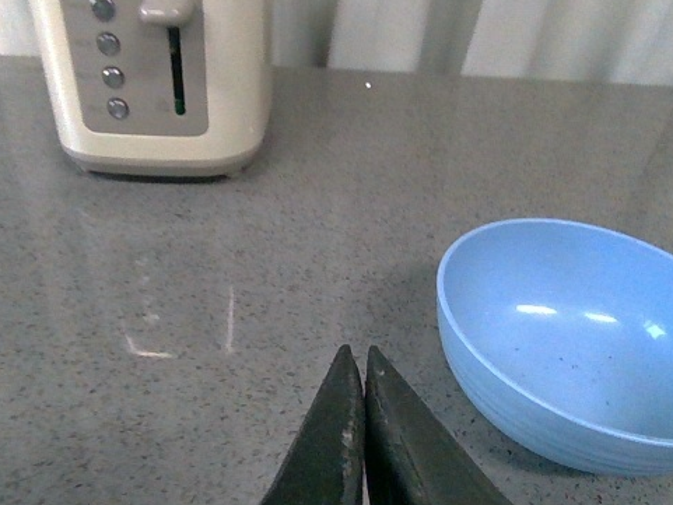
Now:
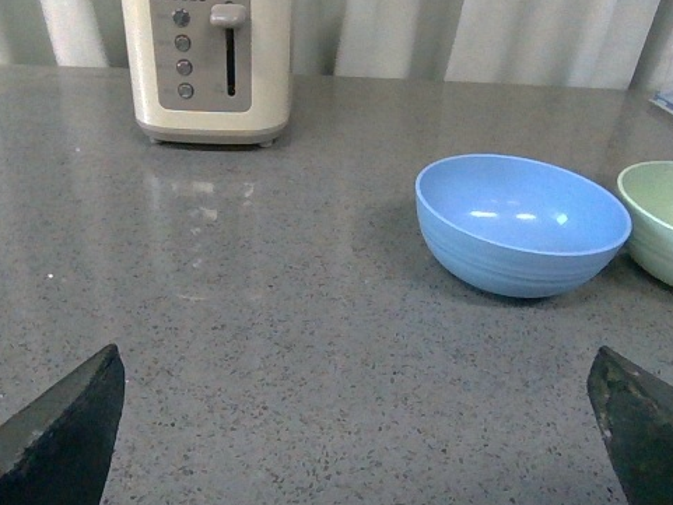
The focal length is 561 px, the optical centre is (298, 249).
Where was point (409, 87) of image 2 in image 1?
[419, 84]
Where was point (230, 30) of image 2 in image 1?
[172, 27]
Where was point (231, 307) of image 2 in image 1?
[149, 485]
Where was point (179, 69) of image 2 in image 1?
[107, 79]
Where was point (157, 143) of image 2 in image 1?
[88, 172]
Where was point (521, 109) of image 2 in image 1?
[557, 115]
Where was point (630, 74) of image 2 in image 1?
out of view
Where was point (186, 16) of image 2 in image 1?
[110, 6]
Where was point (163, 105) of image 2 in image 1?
[88, 126]
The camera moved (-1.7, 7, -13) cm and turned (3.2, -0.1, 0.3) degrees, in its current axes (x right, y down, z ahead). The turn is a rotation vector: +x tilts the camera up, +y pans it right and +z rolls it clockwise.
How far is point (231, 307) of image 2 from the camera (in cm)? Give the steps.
Same point in image 1: (149, 485)
Lens distortion: small
Corrected for the turn = (149, 485) rotated by (-3.2, 0.1, -0.3) degrees = (148, 523)
Shift in y = 523 - 307 = 216 px
Pixels from centre = 523 - 249 = 274 px
Depth = (focal length * move down - pixels from centre * move ahead) / shift = (561 * 7 - 274 * (-13)) / 216 = (3927 - (-3562)) / 216 = 7489 / 216 = 34.7 cm
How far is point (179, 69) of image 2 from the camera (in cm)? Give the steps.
Same point in image 1: (107, 79)
Lens distortion: small
Corrected for the turn = (107, 79) rotated by (-3.2, 0.1, -0.3) degrees = (110, 114)
Shift in x = 110 - 179 = -69 px
Pixels from centre = 110 - 298 = -188 px
Depth = (focal length * move right - pixels from centre * move ahead) / shift = (561 * (-1.7) - (-188) * (-13)) / (-69) = (-953.7 - 2444) / (-69) = -3397.7 / (-69) = 49.2 cm
